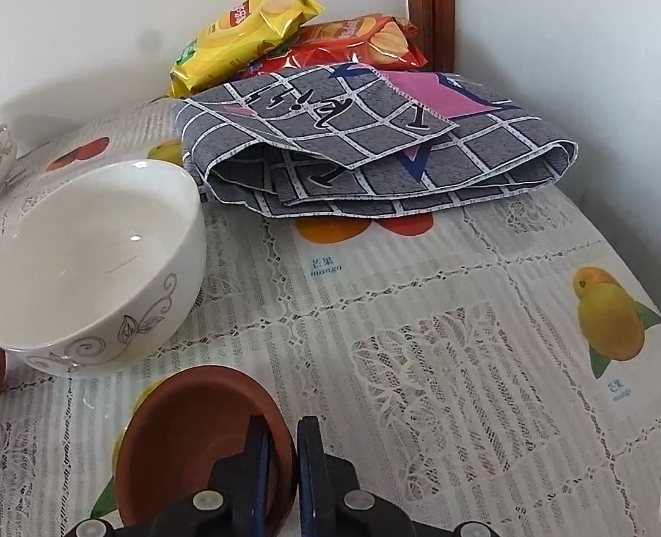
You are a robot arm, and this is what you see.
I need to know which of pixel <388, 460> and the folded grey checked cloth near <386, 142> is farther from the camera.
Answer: the folded grey checked cloth near <386, 142>
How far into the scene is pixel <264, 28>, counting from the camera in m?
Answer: approximately 0.32 m
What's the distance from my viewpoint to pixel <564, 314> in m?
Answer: approximately 0.18 m
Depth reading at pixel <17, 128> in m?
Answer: approximately 0.39 m
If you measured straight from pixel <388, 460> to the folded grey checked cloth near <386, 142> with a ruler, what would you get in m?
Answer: approximately 0.19 m
